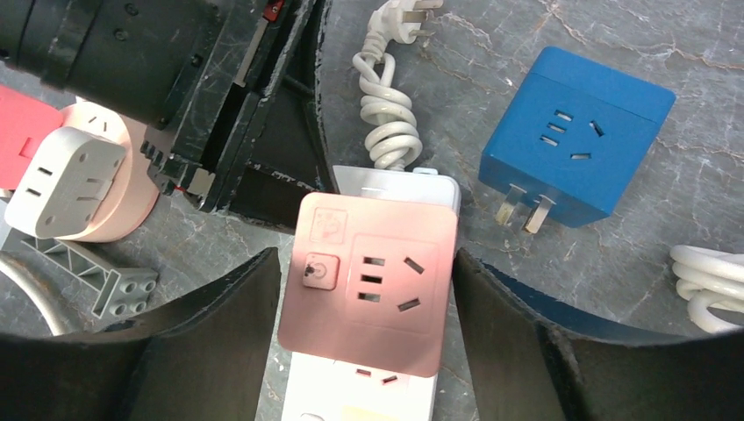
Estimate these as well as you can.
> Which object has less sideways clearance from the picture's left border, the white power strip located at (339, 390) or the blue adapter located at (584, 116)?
the white power strip
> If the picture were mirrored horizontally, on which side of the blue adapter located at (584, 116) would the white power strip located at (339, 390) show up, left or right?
right
